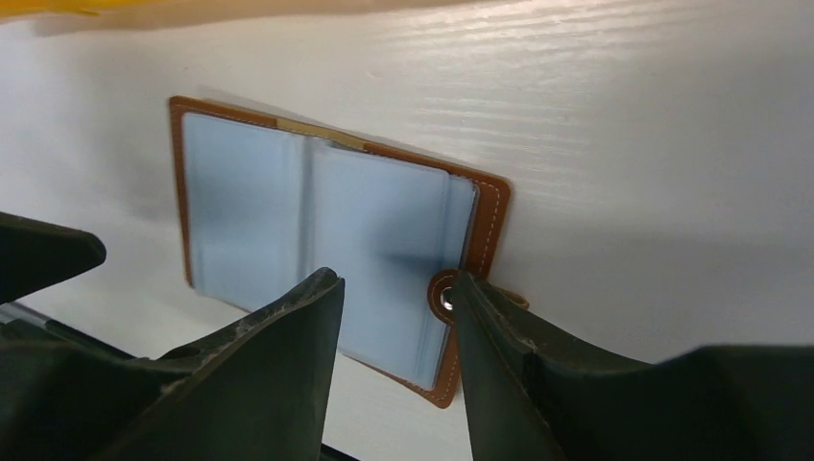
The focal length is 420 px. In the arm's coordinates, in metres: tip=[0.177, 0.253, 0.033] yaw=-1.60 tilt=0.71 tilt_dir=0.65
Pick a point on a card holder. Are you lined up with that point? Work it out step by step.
Card holder: pixel (303, 197)
Going straight down, the gripper lands at: (417, 263)
Error right in the picture ~ -0.057 m
Error up in the picture ~ 0.018 m
Picture right, in the arm's axes = (cos(yaw), sin(yaw)) = (cos(-1.60), sin(-1.60)) = (-0.029, -1.000)
Picture up, in the arm's axes = (-sin(yaw), cos(yaw)) = (1.000, -0.029)
Move = error right * picture right + error up * picture up = -0.057 * (-0.029, -1.000) + 0.018 * (1.000, -0.029) = (0.020, 0.056) m
Goal = tip + move = (0.177, 0.253) + (0.020, 0.056) = (0.197, 0.309) m
Distance to move = sqrt(0.020**2 + 0.056**2) = 0.059 m
Lined up (within 0.02 m)? 0.059 >= 0.02, so no
